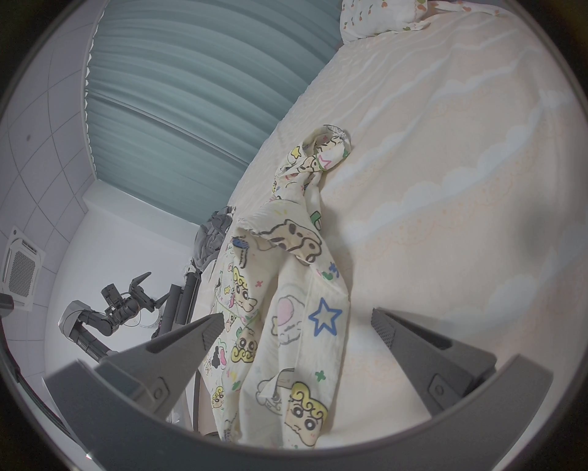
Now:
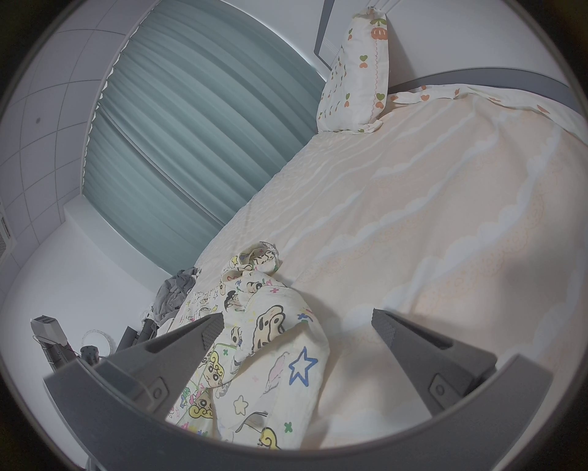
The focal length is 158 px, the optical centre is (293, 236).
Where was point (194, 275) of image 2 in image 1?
[229, 213]
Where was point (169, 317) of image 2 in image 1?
[211, 259]
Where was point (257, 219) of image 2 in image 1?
[298, 130]
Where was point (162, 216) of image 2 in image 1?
[185, 171]
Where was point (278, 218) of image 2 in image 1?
[333, 111]
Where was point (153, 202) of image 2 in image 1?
[172, 160]
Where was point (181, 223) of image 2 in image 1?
[205, 173]
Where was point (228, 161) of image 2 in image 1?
[244, 96]
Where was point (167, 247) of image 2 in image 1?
[196, 201]
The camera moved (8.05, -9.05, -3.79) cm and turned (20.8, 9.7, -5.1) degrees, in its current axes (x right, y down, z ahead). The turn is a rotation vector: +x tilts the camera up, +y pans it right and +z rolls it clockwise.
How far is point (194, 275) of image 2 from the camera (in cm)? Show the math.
In image 1: (229, 213)
Lens distortion: too large to triangulate
Estimated depth ≈ 81.4 cm
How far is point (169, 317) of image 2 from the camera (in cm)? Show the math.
In image 1: (211, 259)
Lens distortion: too large to triangulate
Estimated depth ≈ 62.0 cm
